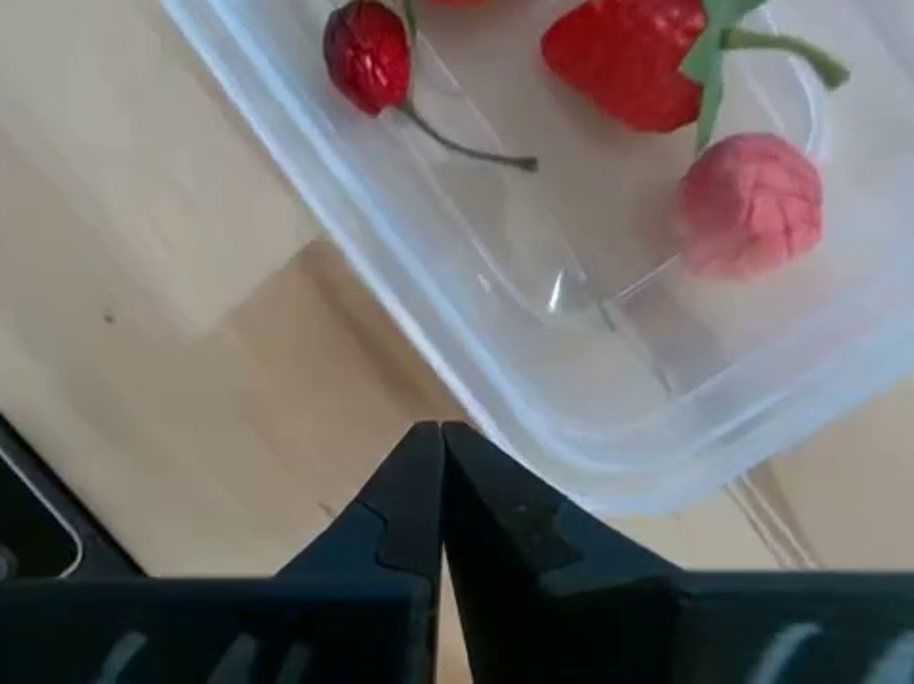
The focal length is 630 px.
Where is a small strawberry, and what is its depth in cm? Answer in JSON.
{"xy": [748, 217], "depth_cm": 12.6}
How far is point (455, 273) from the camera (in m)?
0.15
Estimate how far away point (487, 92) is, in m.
0.15
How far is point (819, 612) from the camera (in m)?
0.04
